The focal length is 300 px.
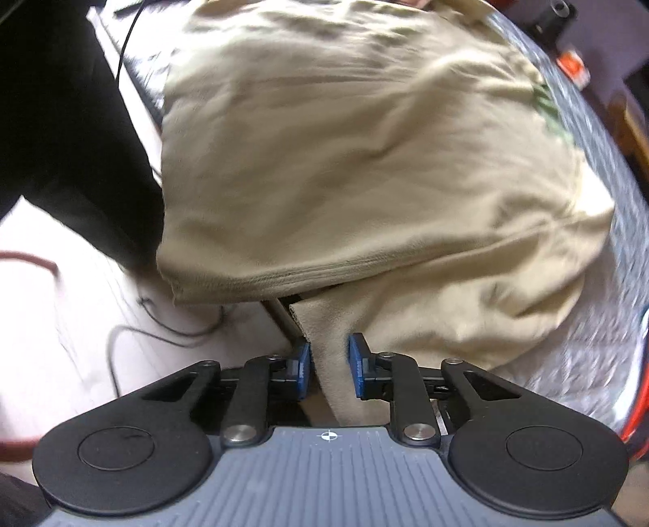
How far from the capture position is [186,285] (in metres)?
0.167

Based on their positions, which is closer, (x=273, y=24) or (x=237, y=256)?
(x=237, y=256)

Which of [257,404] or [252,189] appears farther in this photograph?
[252,189]

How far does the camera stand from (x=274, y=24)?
21.2 centimetres

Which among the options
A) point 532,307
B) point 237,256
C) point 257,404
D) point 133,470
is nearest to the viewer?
point 133,470

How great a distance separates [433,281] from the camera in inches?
7.46

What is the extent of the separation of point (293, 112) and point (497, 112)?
209 millimetres

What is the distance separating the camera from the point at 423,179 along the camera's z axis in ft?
0.668

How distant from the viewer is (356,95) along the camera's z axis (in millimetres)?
208

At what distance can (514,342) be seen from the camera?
0.191m

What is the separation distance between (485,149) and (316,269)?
0.617ft

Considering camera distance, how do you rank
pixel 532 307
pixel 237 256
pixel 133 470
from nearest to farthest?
1. pixel 133 470
2. pixel 237 256
3. pixel 532 307

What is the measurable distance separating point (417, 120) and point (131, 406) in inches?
9.94

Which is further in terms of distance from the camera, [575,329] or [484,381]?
[575,329]

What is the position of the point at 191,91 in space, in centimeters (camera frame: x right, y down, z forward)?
(-10.7, -14.3, 18.3)

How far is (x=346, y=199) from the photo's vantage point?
0.188 m

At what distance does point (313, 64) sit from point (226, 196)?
0.460 feet

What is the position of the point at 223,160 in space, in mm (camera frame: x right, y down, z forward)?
(-70, -75, 179)

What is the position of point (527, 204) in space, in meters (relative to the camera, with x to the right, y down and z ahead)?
(0.175, -0.064, 0.223)

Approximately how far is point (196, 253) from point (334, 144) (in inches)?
4.56

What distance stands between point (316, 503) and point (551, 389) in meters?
0.252

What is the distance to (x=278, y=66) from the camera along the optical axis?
7.90 inches

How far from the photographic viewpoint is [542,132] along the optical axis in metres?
0.257
